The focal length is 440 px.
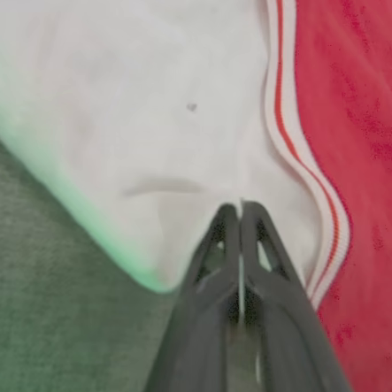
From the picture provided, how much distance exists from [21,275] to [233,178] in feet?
0.211

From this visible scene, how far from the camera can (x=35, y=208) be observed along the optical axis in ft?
0.340

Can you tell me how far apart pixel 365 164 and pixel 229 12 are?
88mm

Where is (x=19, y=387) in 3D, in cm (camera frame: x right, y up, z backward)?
(-3.7, -4.1, -10.1)

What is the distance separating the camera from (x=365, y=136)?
0.187 m

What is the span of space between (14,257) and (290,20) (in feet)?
0.414

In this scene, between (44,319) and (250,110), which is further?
(250,110)

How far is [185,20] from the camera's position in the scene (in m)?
0.133

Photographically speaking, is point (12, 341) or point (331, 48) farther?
point (331, 48)

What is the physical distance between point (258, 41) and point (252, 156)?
4.5 cm

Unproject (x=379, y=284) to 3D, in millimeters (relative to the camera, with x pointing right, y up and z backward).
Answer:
(73, -36, -173)

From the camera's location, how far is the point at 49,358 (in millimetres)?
105

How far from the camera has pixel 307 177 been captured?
15.0 centimetres

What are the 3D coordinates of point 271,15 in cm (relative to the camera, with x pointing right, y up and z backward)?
(2.8, 6.7, -15.6)

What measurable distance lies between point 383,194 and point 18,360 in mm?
151

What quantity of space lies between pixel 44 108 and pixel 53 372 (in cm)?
6.0

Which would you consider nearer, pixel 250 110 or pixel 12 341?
pixel 12 341

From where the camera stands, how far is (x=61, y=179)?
10.3 centimetres

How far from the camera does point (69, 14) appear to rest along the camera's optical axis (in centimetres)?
10.7

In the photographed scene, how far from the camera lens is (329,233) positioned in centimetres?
14.9

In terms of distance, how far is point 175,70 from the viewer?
127 millimetres
